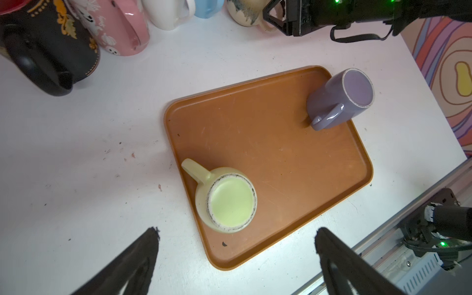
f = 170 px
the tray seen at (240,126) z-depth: 31 cm
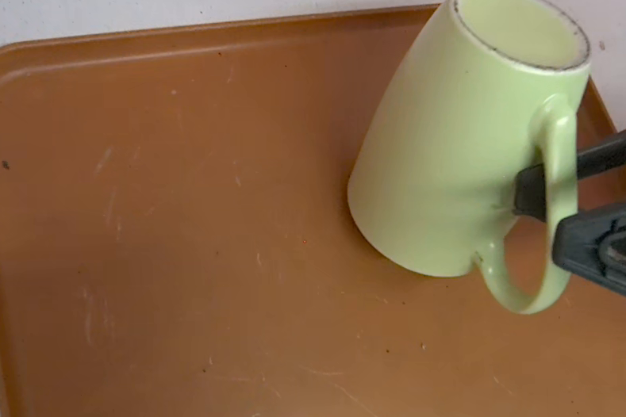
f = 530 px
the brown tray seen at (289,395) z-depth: 24 cm
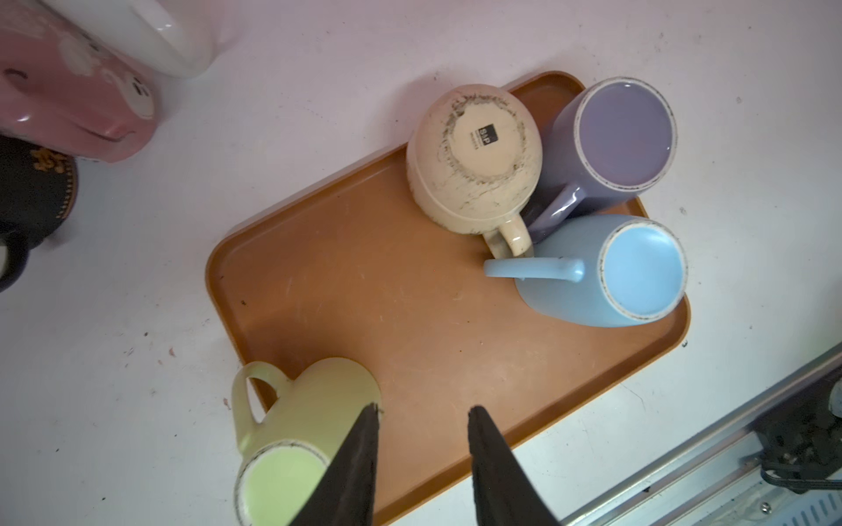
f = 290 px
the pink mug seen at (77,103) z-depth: 19 cm
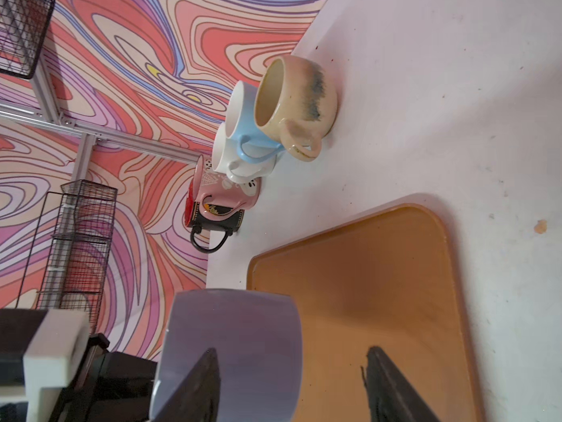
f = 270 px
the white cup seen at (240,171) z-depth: 47 cm
